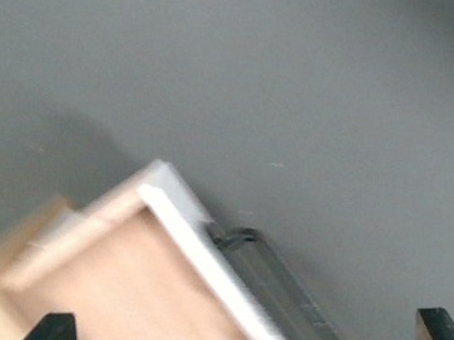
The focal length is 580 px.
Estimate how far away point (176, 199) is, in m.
0.455
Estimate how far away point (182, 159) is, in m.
0.585
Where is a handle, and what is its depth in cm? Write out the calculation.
Position in the image: (289, 306)
Opposite edges: (268, 314), (302, 289)
Apparent size = sqrt((302 - 268)^2 + (314 - 289)^2) = 42 px
Physical size ≈ 3.3 cm
Distance from the camera = focal length * physical size / apparent size = 580 * 3.3 / 42 = 45.6 cm
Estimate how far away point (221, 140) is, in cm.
58.6
